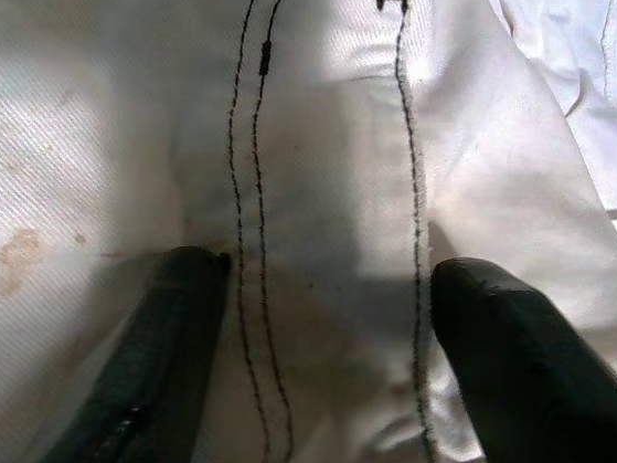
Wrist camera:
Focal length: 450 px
Input: camera to the spot at pixel x=551, y=392 distance pls
Output: Looking through the camera, the spot at pixel x=551, y=392 is about 2.4 in away.
Input: What distance separates the spot at pixel x=276, y=74 from the camera?
Output: The estimated depth of the spot at pixel x=276, y=74 from the camera is 3.9 in.
Input: Estimate the camera's range to the spot at pixel x=151, y=249.
Output: The spot at pixel x=151, y=249 lies at roughly 3.8 in from the camera.
Input: Compare the depth of the spot at pixel x=66, y=202 and the spot at pixel x=565, y=283; which is closer to the camera?
Output: Between the spot at pixel x=565, y=283 and the spot at pixel x=66, y=202, the nearer to the camera turns out to be the spot at pixel x=66, y=202.
Input: Looking at this photo, what's the depth of the spot at pixel x=94, y=356?
Output: Measured from the camera, the spot at pixel x=94, y=356 is 2.6 in away.
Input: Depth estimate for the spot at pixel x=269, y=456, please.
Output: The camera sees the spot at pixel x=269, y=456 at a depth of 3.4 in.
